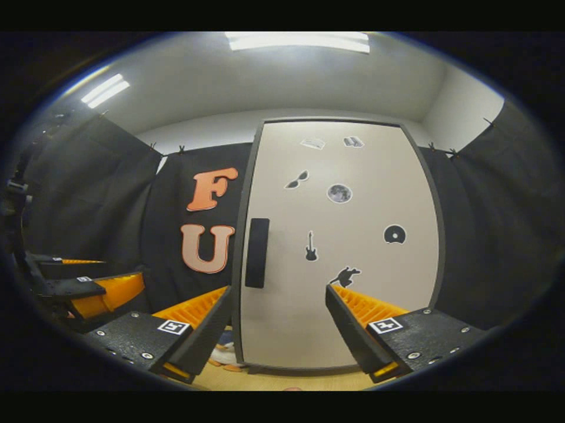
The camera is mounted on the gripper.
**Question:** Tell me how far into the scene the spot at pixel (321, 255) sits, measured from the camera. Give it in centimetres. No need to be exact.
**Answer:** 29 cm

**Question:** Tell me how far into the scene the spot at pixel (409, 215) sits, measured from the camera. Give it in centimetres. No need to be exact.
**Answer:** 29 cm

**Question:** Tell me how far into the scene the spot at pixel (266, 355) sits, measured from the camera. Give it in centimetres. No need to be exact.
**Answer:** 24 cm

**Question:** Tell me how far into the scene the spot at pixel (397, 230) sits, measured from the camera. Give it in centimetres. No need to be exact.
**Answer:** 29 cm

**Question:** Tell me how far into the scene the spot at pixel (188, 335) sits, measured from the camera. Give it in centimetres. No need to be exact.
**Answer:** 6 cm

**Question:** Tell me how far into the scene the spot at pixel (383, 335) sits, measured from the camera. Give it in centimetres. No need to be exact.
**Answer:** 6 cm

